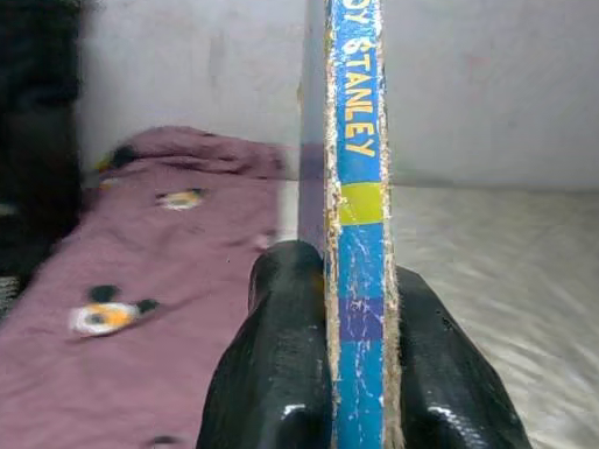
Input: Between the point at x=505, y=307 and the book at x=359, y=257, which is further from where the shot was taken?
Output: The point at x=505, y=307.
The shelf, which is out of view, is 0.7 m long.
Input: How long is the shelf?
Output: The shelf is 0.7 m long.
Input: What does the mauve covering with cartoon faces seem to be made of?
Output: Soft fabric
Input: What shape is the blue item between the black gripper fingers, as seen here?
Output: A long, narrow strip
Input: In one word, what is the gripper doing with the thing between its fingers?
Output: Holding
